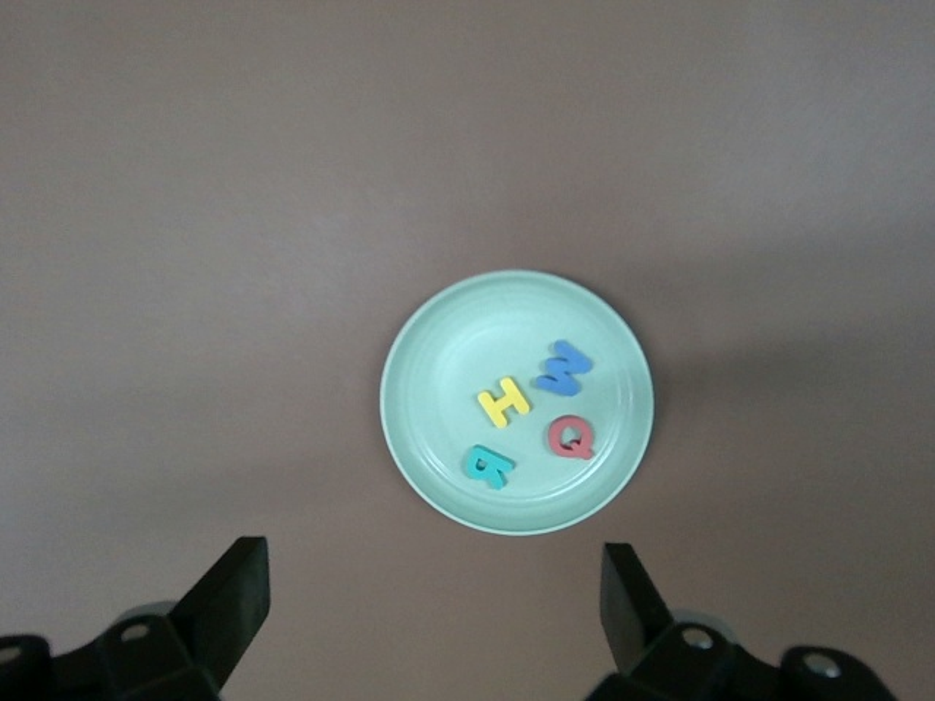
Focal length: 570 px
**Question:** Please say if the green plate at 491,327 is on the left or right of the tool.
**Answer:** right

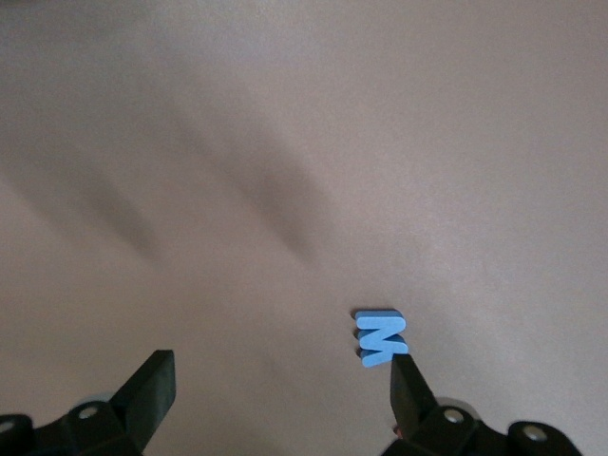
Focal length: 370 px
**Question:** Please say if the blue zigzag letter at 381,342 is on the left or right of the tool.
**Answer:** right

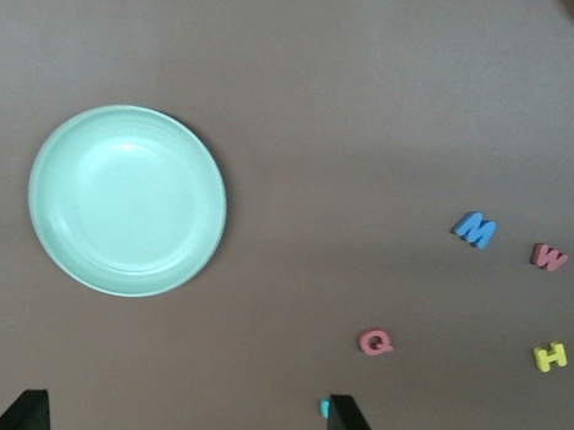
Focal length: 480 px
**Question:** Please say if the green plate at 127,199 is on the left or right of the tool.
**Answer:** left

